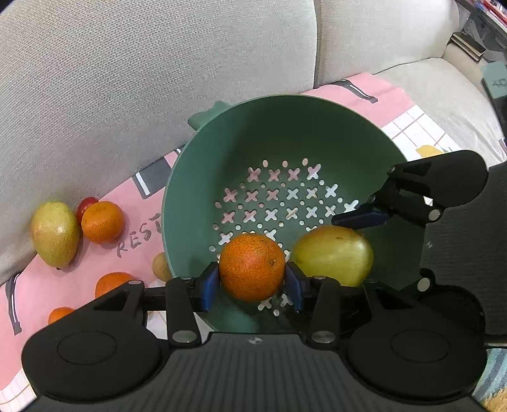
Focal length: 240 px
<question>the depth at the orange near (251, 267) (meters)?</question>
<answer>roughly 0.122 m</answer>
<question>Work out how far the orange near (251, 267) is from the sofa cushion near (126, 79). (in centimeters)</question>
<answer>roughly 19.0 cm</answer>
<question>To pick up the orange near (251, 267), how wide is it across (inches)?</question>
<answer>roughly 1.5 in</answer>
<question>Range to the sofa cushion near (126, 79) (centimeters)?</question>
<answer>roughly 16.1 cm</answer>
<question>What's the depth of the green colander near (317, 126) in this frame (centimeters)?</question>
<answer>roughly 19.3 cm</answer>
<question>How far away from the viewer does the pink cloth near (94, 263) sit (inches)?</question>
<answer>roughly 7.1 in</answer>
